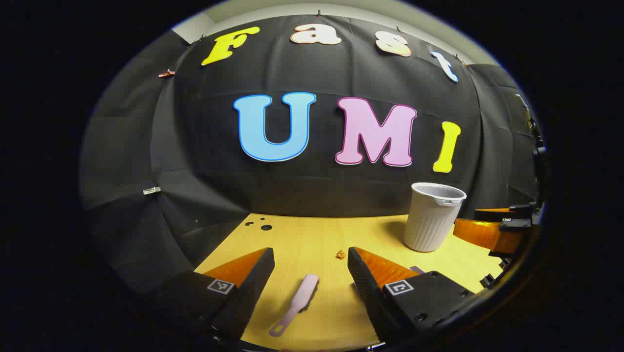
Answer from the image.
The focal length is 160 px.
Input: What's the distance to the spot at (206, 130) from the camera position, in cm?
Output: 54.0
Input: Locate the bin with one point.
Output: (432, 215)
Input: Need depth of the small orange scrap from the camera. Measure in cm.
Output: 46.4
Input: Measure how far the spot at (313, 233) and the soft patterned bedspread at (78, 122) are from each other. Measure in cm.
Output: no soft patterned bedspread in this image
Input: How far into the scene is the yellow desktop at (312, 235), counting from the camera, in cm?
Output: 59.4
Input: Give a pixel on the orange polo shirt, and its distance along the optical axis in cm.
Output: not in this picture
